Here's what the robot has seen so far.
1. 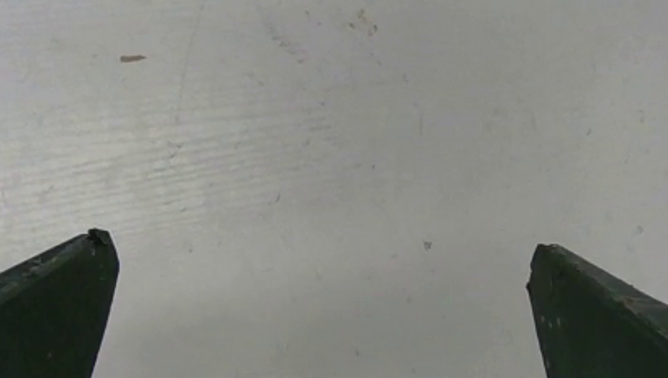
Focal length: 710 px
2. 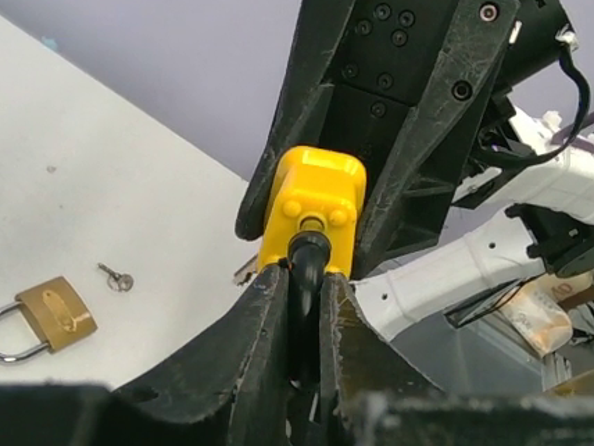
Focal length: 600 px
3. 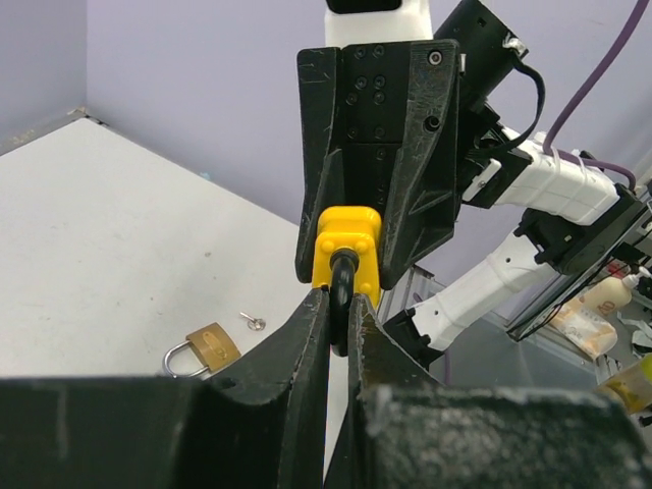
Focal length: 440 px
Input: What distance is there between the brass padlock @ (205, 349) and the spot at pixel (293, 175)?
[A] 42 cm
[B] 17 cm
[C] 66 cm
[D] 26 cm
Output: [A] 42 cm
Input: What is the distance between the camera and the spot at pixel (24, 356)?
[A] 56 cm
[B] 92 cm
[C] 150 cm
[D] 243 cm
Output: [A] 56 cm
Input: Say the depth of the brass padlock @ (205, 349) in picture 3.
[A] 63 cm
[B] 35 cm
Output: [A] 63 cm
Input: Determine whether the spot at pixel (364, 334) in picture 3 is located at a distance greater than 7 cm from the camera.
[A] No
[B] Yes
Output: [B] Yes
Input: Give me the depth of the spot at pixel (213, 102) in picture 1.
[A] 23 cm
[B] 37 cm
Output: [B] 37 cm
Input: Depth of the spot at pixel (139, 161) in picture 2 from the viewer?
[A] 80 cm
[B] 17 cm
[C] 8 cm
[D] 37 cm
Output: [A] 80 cm
